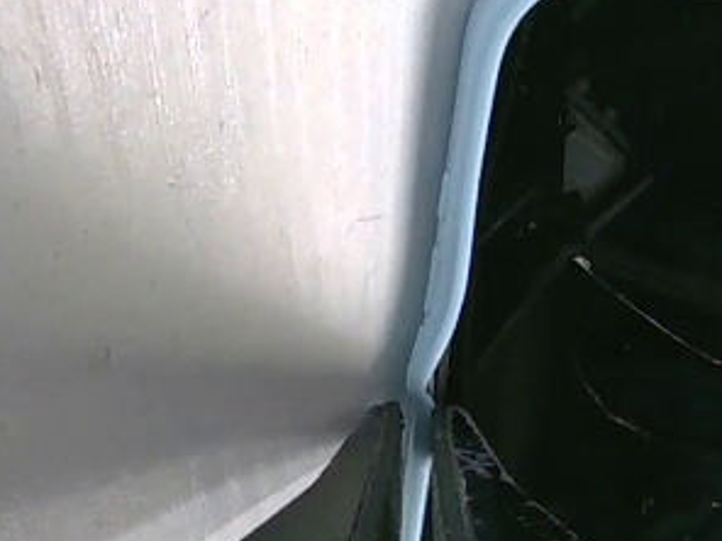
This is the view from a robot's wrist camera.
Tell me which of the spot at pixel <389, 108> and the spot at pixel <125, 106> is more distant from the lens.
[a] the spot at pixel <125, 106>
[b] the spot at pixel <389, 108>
b
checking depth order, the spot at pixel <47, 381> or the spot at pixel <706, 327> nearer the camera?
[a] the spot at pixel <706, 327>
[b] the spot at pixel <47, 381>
b
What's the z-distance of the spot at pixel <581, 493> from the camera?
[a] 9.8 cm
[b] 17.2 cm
b
